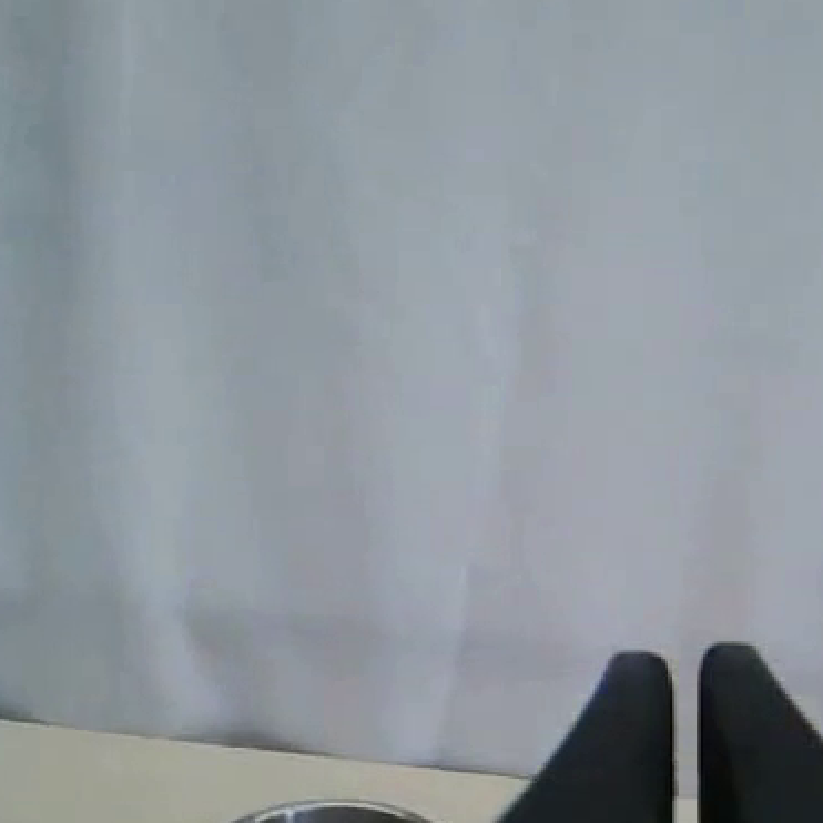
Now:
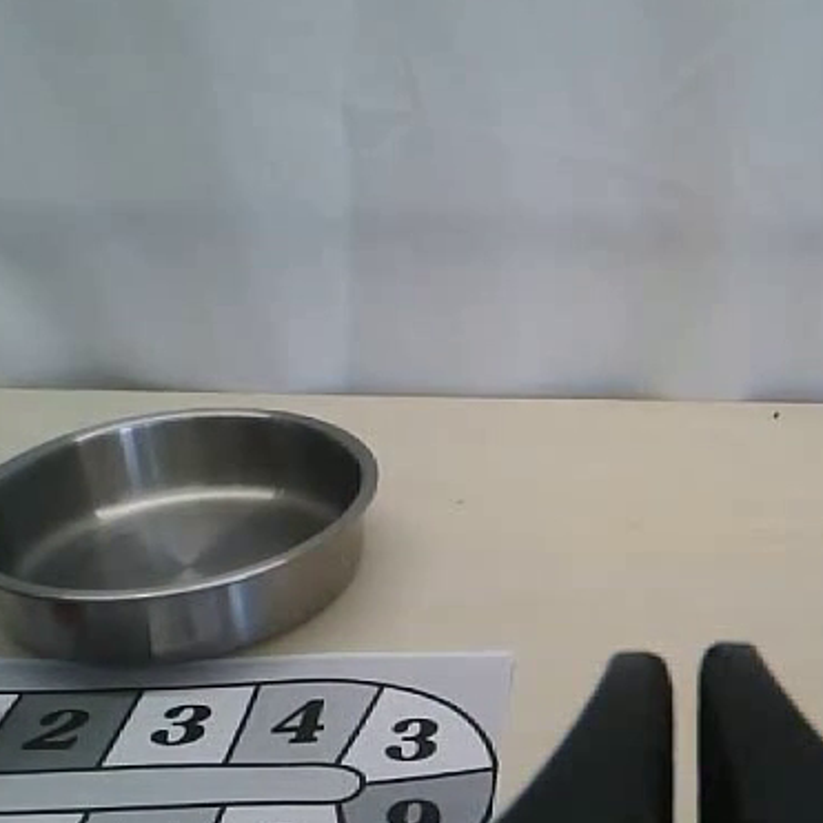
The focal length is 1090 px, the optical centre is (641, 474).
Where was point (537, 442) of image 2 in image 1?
out of view
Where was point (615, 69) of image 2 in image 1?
[670, 560]
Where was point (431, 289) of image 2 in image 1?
[514, 694]
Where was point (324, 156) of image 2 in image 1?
[450, 596]
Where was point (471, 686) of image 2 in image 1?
out of view
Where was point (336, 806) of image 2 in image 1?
out of view
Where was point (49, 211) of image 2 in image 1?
[241, 615]
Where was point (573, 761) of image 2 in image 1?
on the gripper
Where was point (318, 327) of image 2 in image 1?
[423, 713]
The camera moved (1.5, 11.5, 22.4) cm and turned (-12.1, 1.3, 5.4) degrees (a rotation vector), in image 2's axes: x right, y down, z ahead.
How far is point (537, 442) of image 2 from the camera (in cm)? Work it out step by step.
Match in image 1: out of view, so can't triangulate
Depth ≈ 65.8 cm
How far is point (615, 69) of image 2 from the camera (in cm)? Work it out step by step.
Match in image 1: (670, 560)
Lens distortion: small
Without the rotation = (670, 560) rotated by (12.1, -1.3, -5.4) degrees = (642, 327)
Disparity in y = 327 − 69 = 258 px
Pixels from centre = 327 − 474 = -147 px
Depth = (focal length × move down − pixels from centre × move ahead) ÷ disparity = (1090 × 11.5 − (-147) × 22.4) ÷ 258 = (12535 − (-3292.8)) ÷ 258 = 15827.8 ÷ 258 = 61.3 cm
